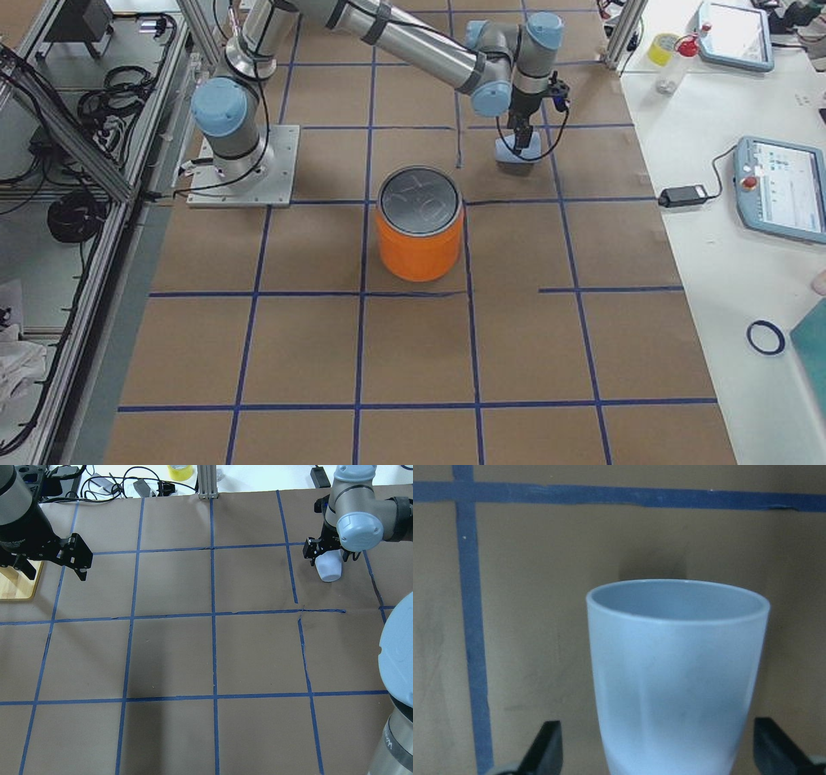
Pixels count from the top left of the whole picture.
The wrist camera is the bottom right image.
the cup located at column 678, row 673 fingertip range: 4.7 centimeters
